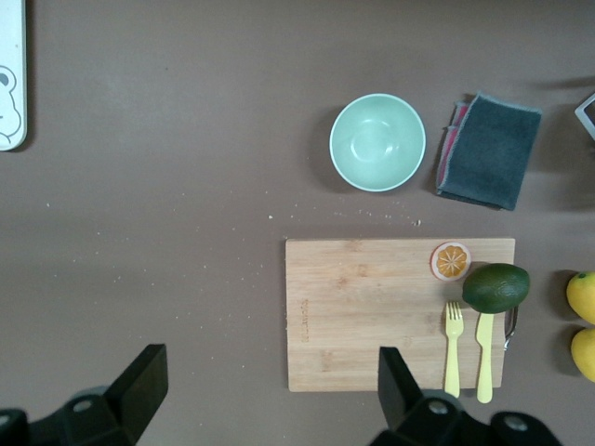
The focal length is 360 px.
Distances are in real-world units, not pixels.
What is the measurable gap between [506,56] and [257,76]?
0.338 metres

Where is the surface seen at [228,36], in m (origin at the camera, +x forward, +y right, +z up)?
(0.477, -0.096, 0.251)

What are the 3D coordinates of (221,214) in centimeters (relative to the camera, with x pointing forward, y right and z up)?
(51.7, -11.2, 1.5)

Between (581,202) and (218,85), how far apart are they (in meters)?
0.542

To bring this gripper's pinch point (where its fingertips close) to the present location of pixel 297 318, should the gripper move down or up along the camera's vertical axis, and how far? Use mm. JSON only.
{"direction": "down", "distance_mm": 78}

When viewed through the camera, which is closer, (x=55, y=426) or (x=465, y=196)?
(x=55, y=426)

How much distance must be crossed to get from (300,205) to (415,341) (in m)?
0.265

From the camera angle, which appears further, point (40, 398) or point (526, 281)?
point (40, 398)

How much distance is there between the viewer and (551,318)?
0.544 meters

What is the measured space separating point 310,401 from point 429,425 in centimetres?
52.3

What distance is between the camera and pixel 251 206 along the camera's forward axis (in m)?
0.516

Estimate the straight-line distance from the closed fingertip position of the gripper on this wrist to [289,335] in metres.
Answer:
0.387

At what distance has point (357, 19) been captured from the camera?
474 mm

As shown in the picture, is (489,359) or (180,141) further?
(489,359)

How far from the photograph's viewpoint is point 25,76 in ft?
1.577

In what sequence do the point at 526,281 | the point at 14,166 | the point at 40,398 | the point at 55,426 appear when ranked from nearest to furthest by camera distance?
the point at 55,426
the point at 526,281
the point at 14,166
the point at 40,398

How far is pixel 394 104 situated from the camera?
0.446 meters

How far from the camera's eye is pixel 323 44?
1.571 ft

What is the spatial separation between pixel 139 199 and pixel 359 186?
0.310m

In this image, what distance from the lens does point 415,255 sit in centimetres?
51.2

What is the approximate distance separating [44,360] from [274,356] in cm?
36.1

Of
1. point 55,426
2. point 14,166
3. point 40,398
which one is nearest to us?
point 55,426

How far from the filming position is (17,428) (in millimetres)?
97

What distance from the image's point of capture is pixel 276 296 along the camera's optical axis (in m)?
0.538

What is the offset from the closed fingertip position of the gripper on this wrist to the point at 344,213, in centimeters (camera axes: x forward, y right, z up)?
(35.3, 7.5, 7.6)

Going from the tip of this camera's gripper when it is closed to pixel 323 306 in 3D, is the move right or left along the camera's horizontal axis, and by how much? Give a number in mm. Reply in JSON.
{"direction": "right", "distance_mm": 46}

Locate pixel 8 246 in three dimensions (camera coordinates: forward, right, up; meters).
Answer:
(0.526, -0.430, -0.033)
